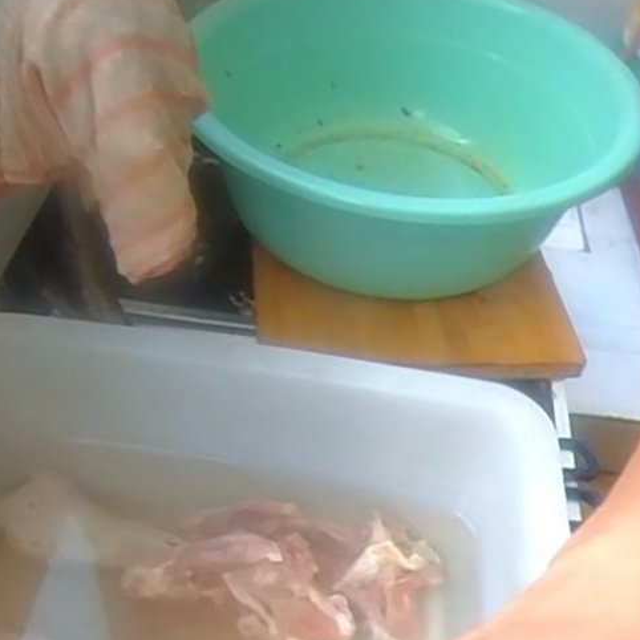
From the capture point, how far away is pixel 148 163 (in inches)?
18.14

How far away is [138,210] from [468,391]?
0.229 m

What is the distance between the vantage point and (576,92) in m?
1.410

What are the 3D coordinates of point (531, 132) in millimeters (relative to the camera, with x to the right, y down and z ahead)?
(338, -299, 1374)

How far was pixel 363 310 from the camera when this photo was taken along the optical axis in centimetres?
80.6

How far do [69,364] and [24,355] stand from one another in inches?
1.17

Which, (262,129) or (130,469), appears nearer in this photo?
(130,469)

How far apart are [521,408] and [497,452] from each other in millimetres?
31

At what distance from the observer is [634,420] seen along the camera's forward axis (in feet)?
5.627

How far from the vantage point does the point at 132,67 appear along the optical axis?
469 millimetres

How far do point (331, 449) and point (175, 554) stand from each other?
12.0 centimetres

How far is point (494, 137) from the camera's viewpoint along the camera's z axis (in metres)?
1.330

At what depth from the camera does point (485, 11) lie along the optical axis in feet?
4.034

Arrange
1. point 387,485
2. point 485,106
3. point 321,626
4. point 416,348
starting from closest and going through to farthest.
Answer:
point 321,626 < point 387,485 < point 416,348 < point 485,106

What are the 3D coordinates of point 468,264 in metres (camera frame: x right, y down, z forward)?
(0.152, -0.056, 0.883)

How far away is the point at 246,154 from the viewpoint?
2.239 ft

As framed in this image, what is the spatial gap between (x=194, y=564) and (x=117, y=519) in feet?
0.220

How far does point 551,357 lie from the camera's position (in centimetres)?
77.4

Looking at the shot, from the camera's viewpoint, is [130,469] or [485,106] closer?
[130,469]

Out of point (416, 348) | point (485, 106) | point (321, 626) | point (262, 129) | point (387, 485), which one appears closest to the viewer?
point (321, 626)

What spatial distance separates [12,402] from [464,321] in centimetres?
41.6

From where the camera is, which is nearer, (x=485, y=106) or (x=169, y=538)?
(x=169, y=538)

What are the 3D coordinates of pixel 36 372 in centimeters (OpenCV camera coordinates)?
(-18.5, 3.4, 55.8)
